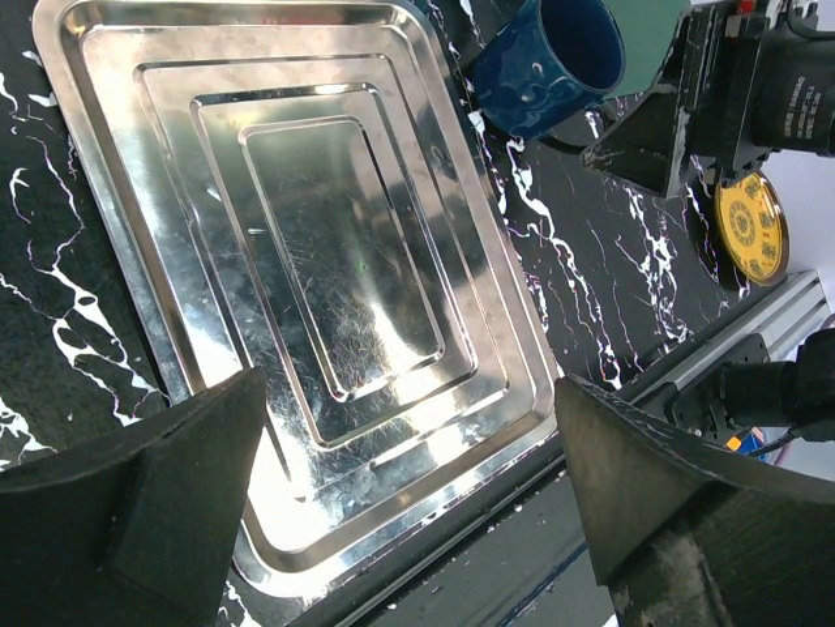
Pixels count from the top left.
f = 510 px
### Which sideways error, right or left from the camera's view, does the blue-glazed cup at 555,62 have when the gripper is the reference?
Right

### From the camera's view, if the gripper moved a little rightward, would the space between it and the blue-glazed cup at 555,62 get larger or smaller?
Smaller

